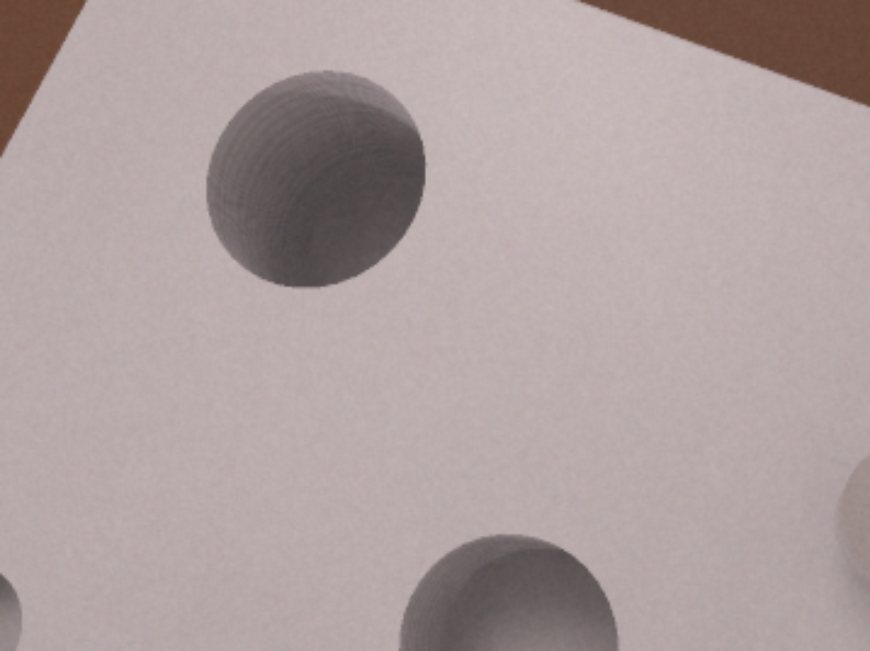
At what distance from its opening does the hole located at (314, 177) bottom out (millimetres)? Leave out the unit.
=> 39
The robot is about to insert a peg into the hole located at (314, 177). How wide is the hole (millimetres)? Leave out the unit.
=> 28
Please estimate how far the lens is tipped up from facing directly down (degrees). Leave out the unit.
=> 19
